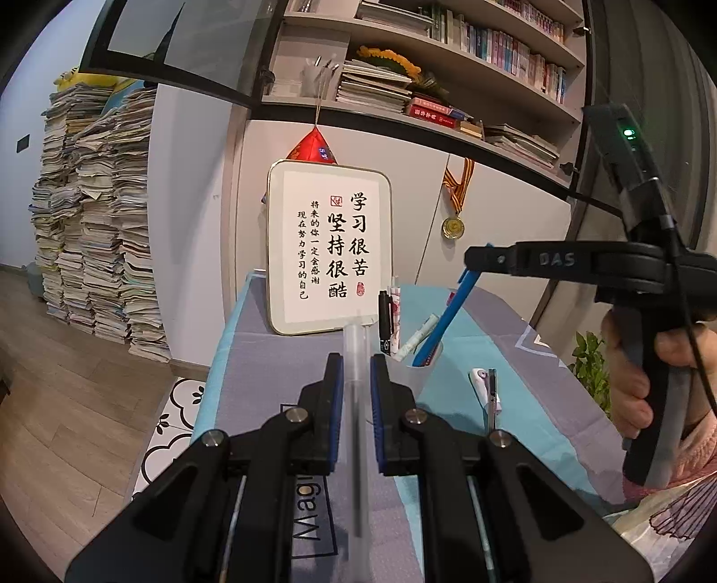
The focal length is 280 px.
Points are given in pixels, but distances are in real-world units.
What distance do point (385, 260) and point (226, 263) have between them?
1.509 feet

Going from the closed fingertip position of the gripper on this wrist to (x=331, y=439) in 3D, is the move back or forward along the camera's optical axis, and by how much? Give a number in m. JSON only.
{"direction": "back", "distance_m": 0.058}

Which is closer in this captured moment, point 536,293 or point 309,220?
point 309,220

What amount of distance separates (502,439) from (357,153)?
25.65 inches

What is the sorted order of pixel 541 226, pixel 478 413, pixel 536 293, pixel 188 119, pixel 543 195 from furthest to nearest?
pixel 536 293 > pixel 541 226 > pixel 543 195 > pixel 188 119 > pixel 478 413

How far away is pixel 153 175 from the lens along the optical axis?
49.1cm

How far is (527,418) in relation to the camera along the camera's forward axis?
0.944 feet

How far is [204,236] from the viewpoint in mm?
590

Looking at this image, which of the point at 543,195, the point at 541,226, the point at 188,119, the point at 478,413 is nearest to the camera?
the point at 478,413

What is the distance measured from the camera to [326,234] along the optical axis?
37.0cm

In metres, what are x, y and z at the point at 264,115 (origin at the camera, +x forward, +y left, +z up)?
(0.544, 0.235, 0.434)

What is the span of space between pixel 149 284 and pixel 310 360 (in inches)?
29.60

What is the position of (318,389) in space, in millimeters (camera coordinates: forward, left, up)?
(95, 15, -35)

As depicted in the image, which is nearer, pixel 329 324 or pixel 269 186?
pixel 269 186

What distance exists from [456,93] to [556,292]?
2.722 ft

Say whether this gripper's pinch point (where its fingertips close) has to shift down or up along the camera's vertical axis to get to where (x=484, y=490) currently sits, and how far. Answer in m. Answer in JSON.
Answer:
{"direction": "down", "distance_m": 0.020}

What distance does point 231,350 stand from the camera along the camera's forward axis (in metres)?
0.308

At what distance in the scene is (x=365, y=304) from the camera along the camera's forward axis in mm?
407

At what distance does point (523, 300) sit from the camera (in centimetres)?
87.0

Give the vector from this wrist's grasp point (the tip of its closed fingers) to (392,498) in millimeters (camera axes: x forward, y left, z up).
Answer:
(58, -29, -143)

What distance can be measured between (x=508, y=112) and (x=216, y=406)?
120.6 centimetres

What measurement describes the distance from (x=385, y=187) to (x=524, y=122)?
34.91 inches

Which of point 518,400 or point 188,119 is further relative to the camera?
point 188,119

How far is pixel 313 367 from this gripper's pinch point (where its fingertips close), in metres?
0.204

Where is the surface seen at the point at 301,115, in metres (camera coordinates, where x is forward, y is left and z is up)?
(0.556, 0.141, 0.427)

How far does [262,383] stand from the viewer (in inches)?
10.94

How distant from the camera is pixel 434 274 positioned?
2.562 ft
